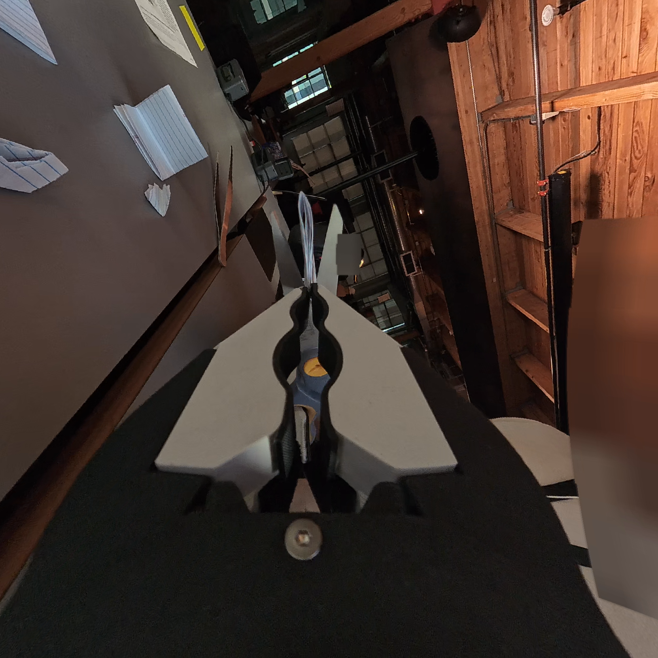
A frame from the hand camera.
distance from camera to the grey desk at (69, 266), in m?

0.16 m.

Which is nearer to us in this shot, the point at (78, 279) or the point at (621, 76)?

The point at (78, 279).

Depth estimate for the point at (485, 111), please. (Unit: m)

3.62 m.

